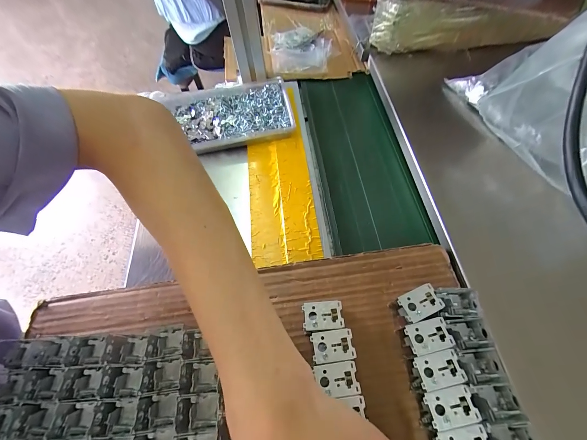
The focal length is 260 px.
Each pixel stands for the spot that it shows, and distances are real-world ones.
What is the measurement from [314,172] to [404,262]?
0.17 m

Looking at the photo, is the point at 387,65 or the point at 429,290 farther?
the point at 387,65

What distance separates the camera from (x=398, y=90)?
507mm

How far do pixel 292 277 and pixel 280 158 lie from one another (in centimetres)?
18.0

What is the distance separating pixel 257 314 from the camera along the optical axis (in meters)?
0.18

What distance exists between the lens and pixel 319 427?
15.3 cm

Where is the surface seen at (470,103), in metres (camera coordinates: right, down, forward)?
(0.236, -0.156, 0.352)

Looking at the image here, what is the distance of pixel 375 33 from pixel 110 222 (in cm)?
128.1

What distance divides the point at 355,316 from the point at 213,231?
15.0cm

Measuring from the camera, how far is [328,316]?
21.7cm

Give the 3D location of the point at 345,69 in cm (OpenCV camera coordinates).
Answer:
(8.8, -25.7, 44.9)

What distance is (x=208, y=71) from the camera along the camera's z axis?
37.66 inches

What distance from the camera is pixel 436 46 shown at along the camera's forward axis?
0.40 metres

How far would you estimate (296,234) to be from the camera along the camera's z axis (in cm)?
30.4

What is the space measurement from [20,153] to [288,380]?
0.735 feet

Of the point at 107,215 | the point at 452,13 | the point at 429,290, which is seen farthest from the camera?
the point at 107,215

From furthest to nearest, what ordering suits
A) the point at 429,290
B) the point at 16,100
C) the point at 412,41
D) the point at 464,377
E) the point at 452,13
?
1. the point at 412,41
2. the point at 452,13
3. the point at 429,290
4. the point at 464,377
5. the point at 16,100

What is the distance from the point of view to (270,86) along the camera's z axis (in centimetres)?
41.3

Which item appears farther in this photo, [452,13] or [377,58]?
[377,58]

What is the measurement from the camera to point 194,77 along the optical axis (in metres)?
1.01

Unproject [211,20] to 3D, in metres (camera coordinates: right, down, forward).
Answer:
(-0.254, -0.618, 0.817)

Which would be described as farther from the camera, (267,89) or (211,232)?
(267,89)
